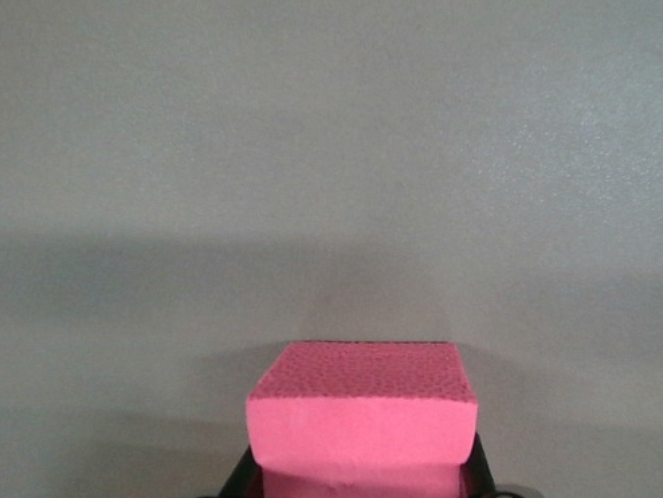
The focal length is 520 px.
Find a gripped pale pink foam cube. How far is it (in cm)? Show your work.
Position in the image: (363, 426)
Endpoints: (261, 465), (459, 465)
Size in the image = 459 - 261 = 198 px
Physical size ~ 5.2 cm
Distance = focal length * physical size / size in the image = 520 * 5.2 / 198 = 13.7 cm
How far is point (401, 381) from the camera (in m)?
0.146
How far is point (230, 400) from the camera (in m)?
0.192
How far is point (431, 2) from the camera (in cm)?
17.9
